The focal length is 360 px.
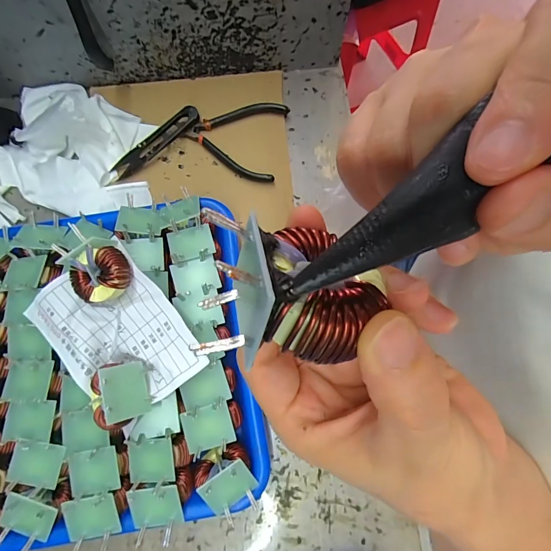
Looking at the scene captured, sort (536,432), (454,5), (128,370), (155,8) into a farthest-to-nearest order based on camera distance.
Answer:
1. (454,5)
2. (155,8)
3. (128,370)
4. (536,432)

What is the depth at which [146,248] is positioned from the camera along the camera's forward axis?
295 millimetres

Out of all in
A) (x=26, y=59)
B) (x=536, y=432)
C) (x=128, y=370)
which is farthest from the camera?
(x=26, y=59)

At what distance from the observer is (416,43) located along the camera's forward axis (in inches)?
35.89

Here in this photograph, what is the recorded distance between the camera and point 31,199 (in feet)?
1.141

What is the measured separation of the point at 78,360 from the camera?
25.8 cm

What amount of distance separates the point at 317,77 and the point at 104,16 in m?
0.209

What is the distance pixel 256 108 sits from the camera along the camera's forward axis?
14.41 inches

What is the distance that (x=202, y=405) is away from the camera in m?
0.265

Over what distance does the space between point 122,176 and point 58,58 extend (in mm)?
126

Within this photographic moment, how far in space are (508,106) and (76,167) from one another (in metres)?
0.379

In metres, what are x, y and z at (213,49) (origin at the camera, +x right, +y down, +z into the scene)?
(-0.062, -0.224, 0.354)

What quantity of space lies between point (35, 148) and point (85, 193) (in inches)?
2.77

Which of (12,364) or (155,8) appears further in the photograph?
(155,8)

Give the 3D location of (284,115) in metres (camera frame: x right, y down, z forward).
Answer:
(0.010, -0.166, 0.370)

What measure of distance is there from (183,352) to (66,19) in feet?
0.993

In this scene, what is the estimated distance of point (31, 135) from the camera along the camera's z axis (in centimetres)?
34.2

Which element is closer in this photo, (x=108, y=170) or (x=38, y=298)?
(x=38, y=298)

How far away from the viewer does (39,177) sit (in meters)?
0.349

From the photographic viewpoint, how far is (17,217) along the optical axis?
0.342 metres

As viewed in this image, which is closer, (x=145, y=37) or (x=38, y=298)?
(x=38, y=298)

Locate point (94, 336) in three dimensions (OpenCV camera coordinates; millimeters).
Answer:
(-134, 45, 265)

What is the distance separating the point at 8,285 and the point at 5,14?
0.741ft
